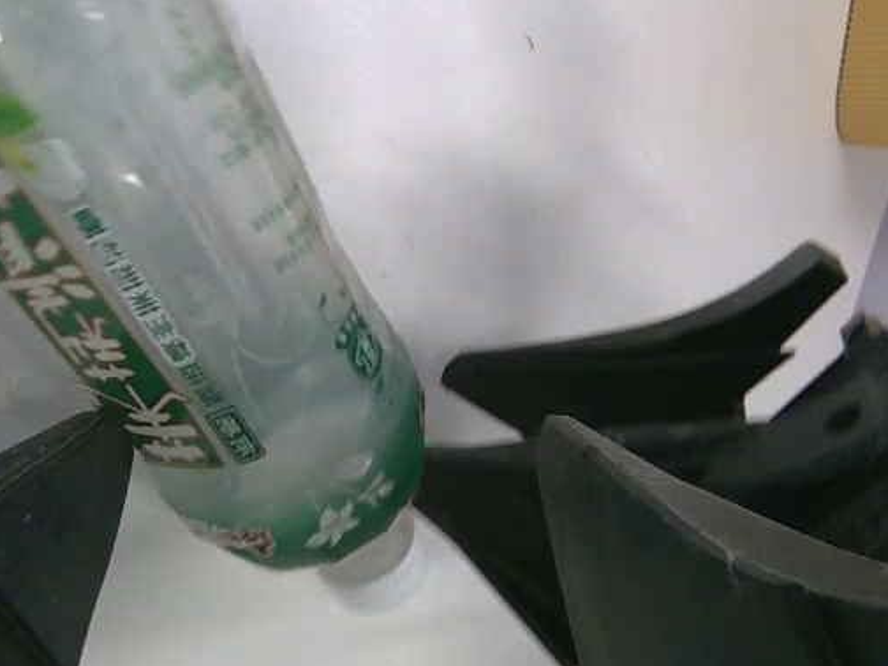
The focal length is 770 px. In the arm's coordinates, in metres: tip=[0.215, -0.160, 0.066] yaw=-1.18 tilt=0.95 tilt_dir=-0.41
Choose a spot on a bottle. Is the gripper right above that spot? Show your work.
Bottle: pixel (18, 39)
Going straight down, the gripper lands at: (325, 426)
Error right in the image ≈ -0.051 m
Error up in the image ≈ 0.068 m
Image right, in the arm's axes = (cos(yaw), sin(yaw)) = (cos(-1.18), sin(-1.18)) = (0.381, -0.925)
Image up, in the arm's axes = (-sin(yaw), cos(yaw)) = (0.925, 0.381)
Move = error right × image right + error up × image up = -0.051 × (0.381, -0.925) + 0.068 × (0.925, 0.381) = (0.043, 0.073) m
New position = tip + move = (0.215, -0.160) + (0.043, 0.073) = (0.258, -0.087) m
Length of the move = √(0.043² + 0.073²) = 0.085 m
Lined up (within 0.02 m)? 0.085 ≥ 0.02, so no
